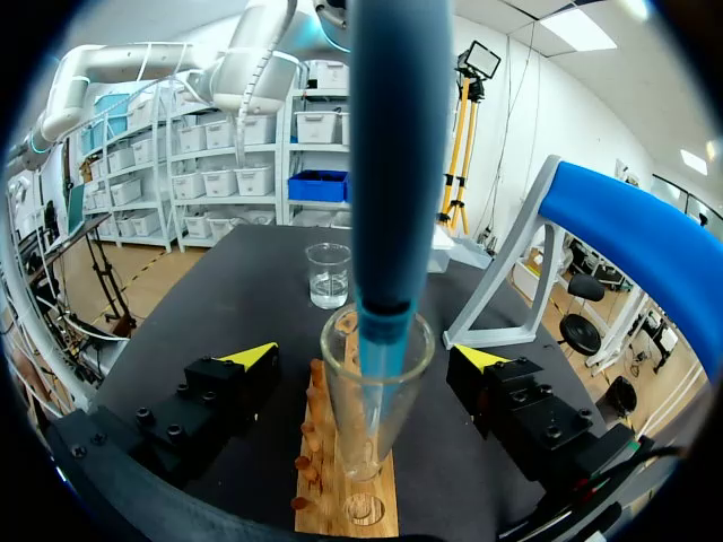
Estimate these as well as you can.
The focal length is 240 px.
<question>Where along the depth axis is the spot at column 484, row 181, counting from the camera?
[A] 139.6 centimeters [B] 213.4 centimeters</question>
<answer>[B]</answer>
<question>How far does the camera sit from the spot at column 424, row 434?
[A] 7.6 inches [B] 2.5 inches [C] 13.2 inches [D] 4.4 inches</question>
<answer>[A]</answer>
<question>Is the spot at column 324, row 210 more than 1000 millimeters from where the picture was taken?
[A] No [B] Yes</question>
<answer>[B]</answer>
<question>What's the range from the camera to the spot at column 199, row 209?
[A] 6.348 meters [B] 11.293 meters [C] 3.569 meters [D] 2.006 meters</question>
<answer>[D]</answer>
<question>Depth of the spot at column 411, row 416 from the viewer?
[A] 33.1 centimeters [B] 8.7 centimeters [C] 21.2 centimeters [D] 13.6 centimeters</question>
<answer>[C]</answer>
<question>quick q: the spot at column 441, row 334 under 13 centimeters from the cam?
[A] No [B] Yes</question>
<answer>[A]</answer>
